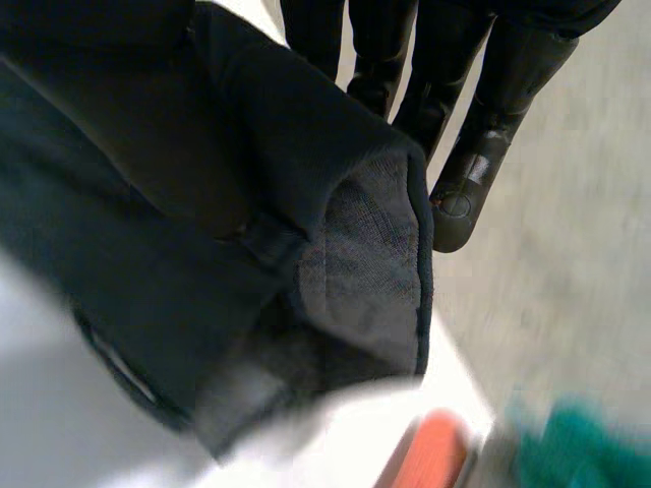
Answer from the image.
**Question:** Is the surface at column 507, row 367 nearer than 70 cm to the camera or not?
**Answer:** Yep.

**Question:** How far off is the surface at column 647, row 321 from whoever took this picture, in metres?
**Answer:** 0.471 m.

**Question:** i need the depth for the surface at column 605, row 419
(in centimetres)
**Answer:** 48.9 cm.

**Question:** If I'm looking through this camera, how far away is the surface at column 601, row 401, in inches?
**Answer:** 19.4 in.

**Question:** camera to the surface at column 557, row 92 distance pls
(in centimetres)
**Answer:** 52.0 cm.

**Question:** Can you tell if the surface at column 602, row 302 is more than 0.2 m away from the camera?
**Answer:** Yep.

